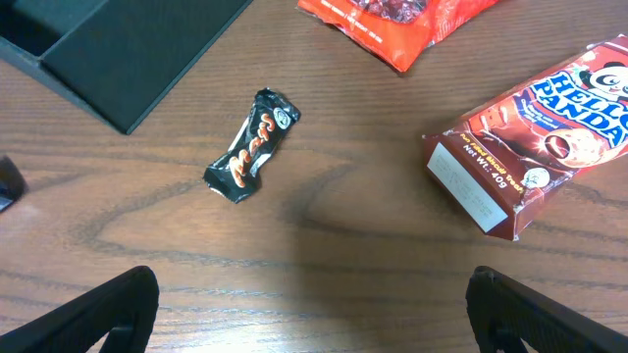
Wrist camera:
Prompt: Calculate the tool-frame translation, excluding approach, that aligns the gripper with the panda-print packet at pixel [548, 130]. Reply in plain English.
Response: Go 0.129 meters right and 0.021 meters up.

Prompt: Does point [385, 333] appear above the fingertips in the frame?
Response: No.

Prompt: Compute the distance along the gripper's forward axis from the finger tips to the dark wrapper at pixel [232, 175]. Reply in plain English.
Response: It's 0.106 meters.

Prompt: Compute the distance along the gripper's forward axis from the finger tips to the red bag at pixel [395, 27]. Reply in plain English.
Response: It's 0.176 meters.

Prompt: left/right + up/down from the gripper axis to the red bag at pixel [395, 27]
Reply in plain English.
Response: It's 0.059 meters right and 0.073 meters up in the gripper's frame.

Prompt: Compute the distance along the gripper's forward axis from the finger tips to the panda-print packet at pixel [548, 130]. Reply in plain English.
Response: It's 0.096 meters.

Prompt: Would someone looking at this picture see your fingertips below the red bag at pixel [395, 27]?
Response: Yes.

